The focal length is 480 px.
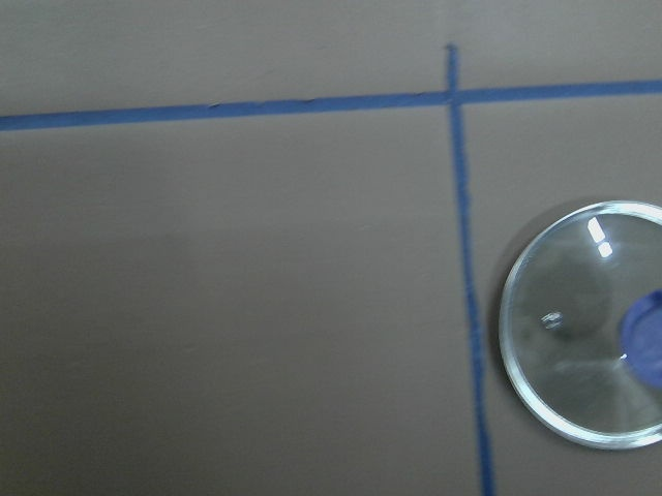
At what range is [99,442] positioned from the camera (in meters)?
0.32

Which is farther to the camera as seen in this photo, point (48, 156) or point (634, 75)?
point (634, 75)

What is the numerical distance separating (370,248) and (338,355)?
77mm

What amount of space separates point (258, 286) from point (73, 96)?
177mm

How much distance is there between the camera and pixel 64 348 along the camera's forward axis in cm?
32.1

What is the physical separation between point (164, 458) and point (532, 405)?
0.831 feet

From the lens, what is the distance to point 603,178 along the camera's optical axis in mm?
340

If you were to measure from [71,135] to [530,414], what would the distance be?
0.37m

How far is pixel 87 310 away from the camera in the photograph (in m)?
0.32

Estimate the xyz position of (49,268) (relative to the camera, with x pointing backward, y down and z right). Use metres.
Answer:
(-0.321, 0.012, -0.188)

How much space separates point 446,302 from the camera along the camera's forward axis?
335 millimetres

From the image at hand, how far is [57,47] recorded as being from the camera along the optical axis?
0.32 metres

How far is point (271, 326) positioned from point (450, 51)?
22.7cm

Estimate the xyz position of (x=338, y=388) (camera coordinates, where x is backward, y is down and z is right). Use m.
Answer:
(-0.331, 0.094, 0.005)

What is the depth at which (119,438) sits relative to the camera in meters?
0.32

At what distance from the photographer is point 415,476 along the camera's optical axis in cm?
33.3

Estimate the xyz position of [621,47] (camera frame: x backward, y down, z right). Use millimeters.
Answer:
(-341, -145, 206)

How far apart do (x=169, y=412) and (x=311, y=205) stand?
0.560 feet

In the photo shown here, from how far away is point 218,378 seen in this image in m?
0.33
